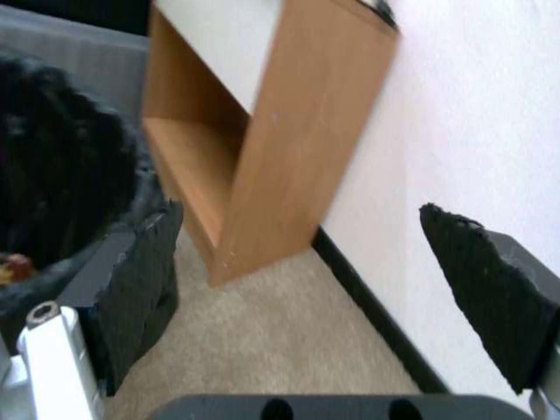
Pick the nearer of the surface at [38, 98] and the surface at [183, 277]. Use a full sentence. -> Looking at the surface at [38, 98] and the surface at [183, 277], what sits nearer the lens is the surface at [38, 98].
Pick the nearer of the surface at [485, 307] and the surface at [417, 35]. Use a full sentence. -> Looking at the surface at [485, 307] and the surface at [417, 35], what sits nearer the lens is the surface at [485, 307].
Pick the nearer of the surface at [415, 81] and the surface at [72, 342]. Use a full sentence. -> Looking at the surface at [415, 81] and the surface at [72, 342], what sits nearer the lens is the surface at [72, 342].
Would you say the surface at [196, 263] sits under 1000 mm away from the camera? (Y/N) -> Y.
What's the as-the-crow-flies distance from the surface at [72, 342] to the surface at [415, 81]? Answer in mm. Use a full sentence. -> The distance separating the surface at [72, 342] and the surface at [415, 81] is roughly 575 mm.
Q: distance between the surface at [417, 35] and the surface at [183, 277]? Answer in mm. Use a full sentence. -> The direct distance between the surface at [417, 35] and the surface at [183, 277] works out to 533 mm.
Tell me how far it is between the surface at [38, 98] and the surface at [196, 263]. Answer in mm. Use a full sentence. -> The distance separating the surface at [38, 98] and the surface at [196, 263] is roughly 313 mm.
